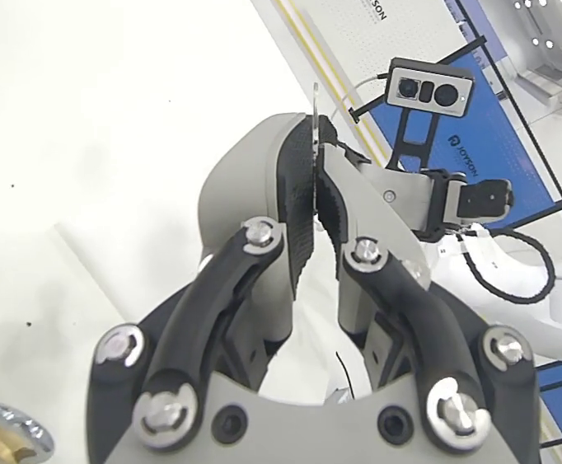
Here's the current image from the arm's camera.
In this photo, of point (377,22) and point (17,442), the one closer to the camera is point (17,442).
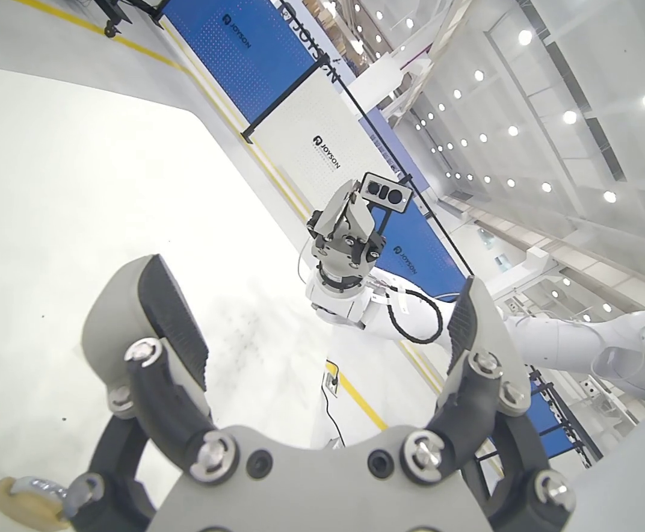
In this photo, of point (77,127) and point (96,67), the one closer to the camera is point (77,127).
